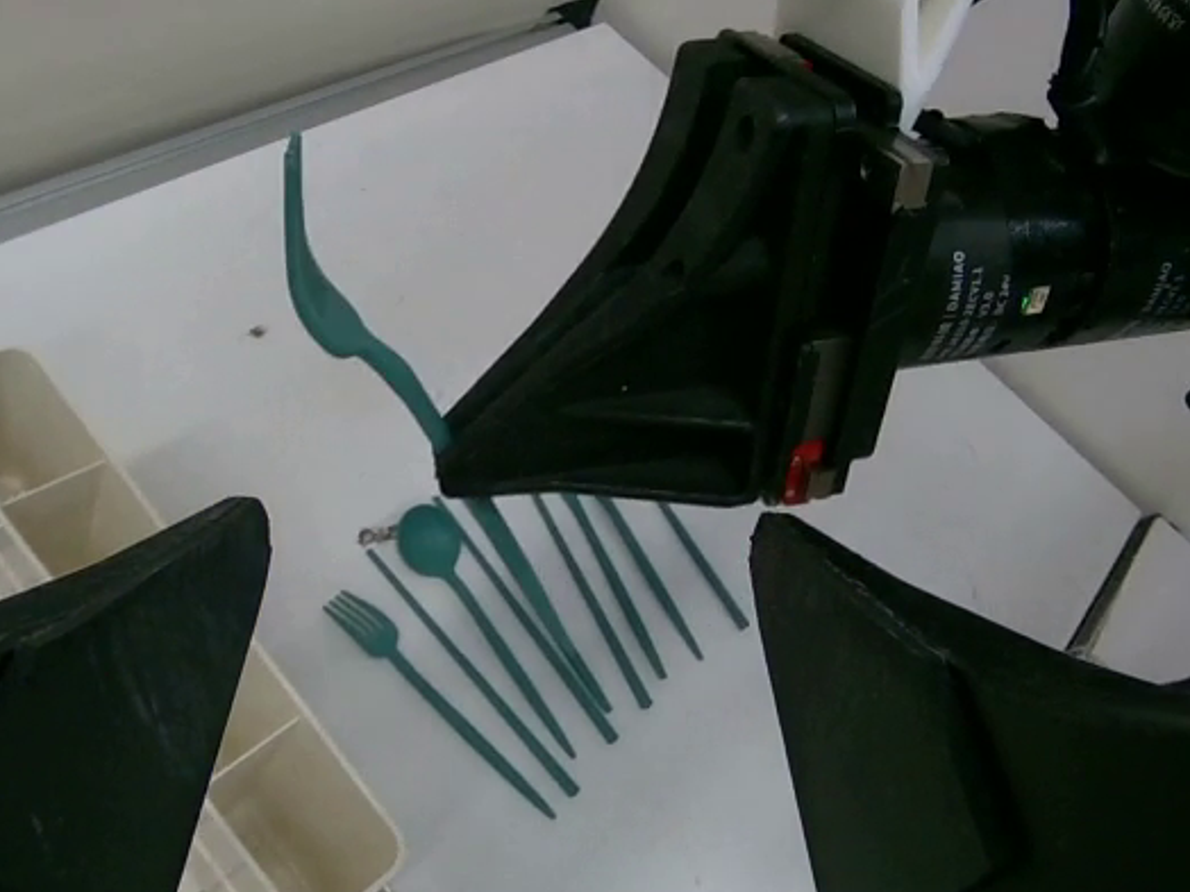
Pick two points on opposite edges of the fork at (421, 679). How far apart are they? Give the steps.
True size ~ 17.3 cm
Opposite edges: (339, 597), (553, 810)
Size in the image = sqrt((553 - 339)**2 + (810 - 597)**2) = 302 px
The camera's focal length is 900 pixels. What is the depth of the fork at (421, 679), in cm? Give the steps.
Depth = focal length * true size / size in the image = 900 * 17.3 / 302 = 51.6 cm
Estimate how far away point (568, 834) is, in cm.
50.0
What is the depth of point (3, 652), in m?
0.083
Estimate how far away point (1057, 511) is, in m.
0.750
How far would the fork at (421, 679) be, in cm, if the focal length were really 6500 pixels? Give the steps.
Depth = focal length * true size / size in the image = 6500 * 17.3 / 302 = 372.4 cm
